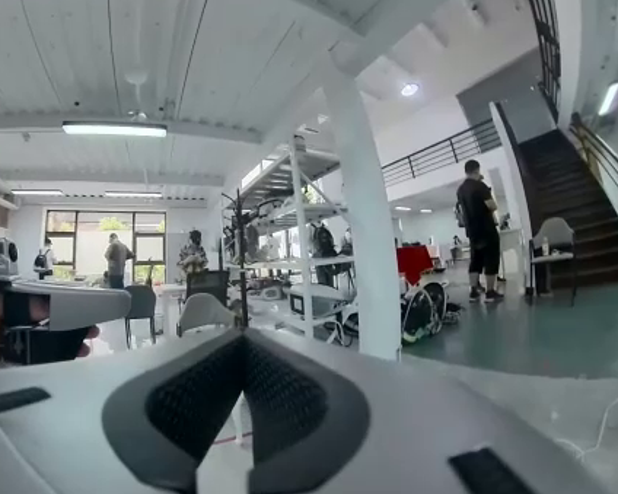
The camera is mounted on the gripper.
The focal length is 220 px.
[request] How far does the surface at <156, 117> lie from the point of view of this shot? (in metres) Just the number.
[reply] 1.79
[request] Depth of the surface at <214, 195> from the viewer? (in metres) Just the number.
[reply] 4.47
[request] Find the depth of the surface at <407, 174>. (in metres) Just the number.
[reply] 6.54
